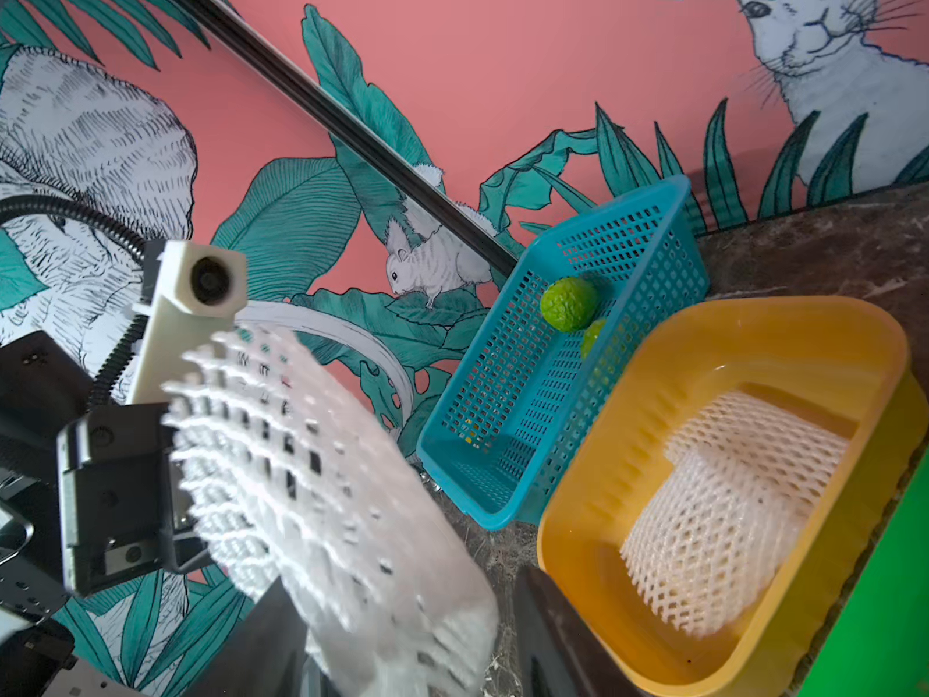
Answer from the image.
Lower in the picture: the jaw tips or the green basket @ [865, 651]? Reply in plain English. The green basket @ [865, 651] is lower in the picture.
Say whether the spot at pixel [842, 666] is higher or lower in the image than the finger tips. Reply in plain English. In the image, the spot at pixel [842, 666] appears lower than the finger tips.
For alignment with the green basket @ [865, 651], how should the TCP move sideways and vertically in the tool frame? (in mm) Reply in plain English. Move the gripper 162 mm right and 61 mm down.
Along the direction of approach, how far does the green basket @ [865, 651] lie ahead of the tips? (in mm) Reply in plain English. It's 19 mm.
